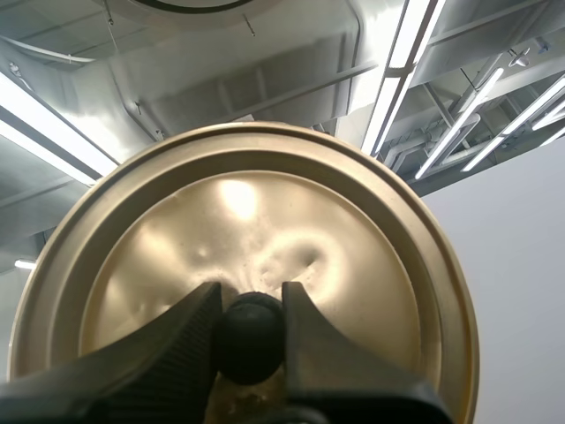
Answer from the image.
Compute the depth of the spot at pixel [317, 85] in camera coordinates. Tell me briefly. From where the picture was taken, the spot at pixel [317, 85] is about 170.1 centimeters away.
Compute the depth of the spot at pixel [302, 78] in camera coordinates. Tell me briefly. From where the picture was taken, the spot at pixel [302, 78] is about 162.5 centimeters away.
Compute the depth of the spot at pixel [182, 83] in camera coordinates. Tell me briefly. From where the picture was taken, the spot at pixel [182, 83] is about 150.0 centimeters away.
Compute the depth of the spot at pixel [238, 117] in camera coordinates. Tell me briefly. From where the picture was taken, the spot at pixel [238, 117] is about 175.2 centimeters away.
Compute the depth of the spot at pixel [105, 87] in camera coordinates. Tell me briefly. From where the picture was taken, the spot at pixel [105, 87] is about 148.9 centimeters away.
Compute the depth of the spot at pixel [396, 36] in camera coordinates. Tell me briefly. From where the picture was taken, the spot at pixel [396, 36] is about 128.5 centimeters away.
